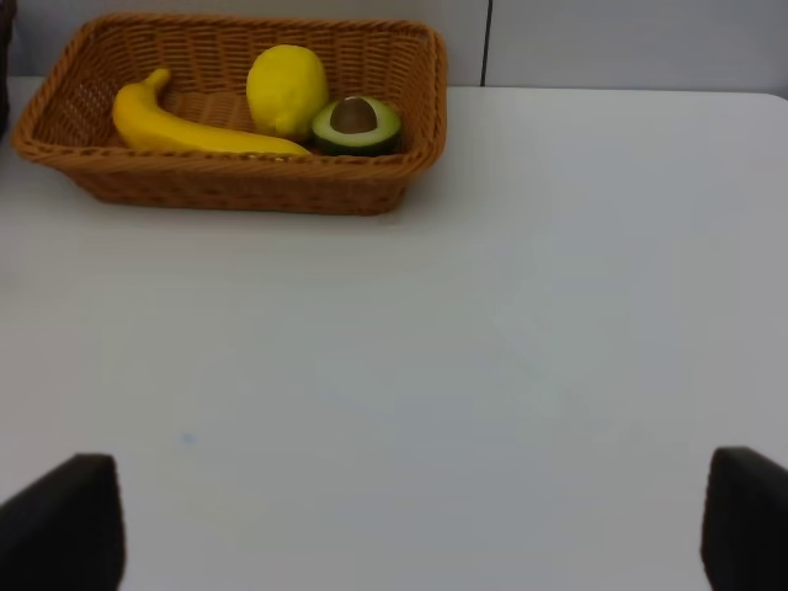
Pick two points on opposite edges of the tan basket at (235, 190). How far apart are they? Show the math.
Real span ≈ 29.8 cm
Edge pixels: (24, 107), (445, 120)
Apparent span = √((445 − 24)² + (120 − 107)²) = 421 px
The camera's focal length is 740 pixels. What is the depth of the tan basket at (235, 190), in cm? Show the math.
Depth = focal length × real span / apparent span = 740 × 29.8 / 421 = 52.4 cm
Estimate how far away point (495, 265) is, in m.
0.515
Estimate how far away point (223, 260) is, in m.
0.518
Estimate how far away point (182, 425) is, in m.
0.426
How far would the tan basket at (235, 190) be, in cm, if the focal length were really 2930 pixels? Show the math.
Depth = focal length × real span / apparent span = 2930 × 29.8 / 421 = 207.4 cm
